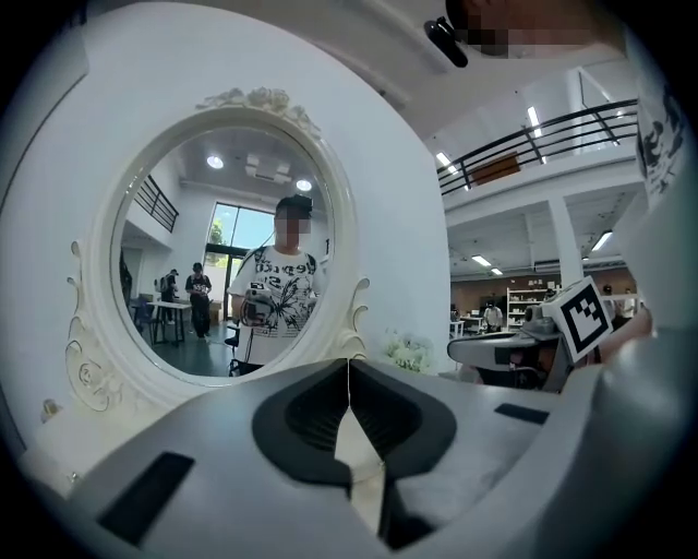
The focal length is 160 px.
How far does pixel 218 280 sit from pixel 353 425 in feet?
1.307

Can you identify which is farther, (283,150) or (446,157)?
(446,157)

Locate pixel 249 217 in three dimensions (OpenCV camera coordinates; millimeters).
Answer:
(-204, -125, 295)

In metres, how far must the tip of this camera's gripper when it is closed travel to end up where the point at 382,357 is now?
0.303

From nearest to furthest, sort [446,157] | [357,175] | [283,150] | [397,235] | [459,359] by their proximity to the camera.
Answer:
1. [459,359]
2. [283,150]
3. [357,175]
4. [397,235]
5. [446,157]

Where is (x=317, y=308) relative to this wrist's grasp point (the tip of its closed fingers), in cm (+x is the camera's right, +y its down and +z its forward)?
(-7.0, 0.5, 21.4)

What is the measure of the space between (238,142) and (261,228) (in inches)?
9.18

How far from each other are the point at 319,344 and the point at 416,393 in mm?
263

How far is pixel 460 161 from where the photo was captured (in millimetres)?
2336

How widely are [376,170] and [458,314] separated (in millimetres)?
5926

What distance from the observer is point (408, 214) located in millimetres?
562

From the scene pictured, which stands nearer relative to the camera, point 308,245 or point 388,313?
point 308,245

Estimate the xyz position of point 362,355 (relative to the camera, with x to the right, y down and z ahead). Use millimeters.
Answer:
(31, 176, 360)

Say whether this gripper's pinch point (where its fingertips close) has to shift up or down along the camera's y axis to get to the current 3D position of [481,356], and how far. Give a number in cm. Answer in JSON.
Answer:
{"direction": "down", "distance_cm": 3.5}

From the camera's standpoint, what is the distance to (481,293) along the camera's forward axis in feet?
14.816

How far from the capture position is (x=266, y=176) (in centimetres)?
31.4

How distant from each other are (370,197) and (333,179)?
0.469 feet

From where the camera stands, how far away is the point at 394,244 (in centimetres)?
49.4

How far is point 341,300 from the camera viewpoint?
0.333m

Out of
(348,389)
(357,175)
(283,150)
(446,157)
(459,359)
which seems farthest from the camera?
(446,157)

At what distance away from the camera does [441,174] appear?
2817 millimetres

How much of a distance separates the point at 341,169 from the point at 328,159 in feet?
0.127

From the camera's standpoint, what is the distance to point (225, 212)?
0.271 metres

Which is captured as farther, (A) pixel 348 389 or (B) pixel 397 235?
(B) pixel 397 235

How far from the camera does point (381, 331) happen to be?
431mm

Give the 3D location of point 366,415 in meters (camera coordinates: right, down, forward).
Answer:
(0.011, 0.083, 0.083)

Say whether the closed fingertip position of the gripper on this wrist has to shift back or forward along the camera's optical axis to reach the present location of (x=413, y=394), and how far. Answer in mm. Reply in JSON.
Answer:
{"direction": "back", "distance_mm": 47}
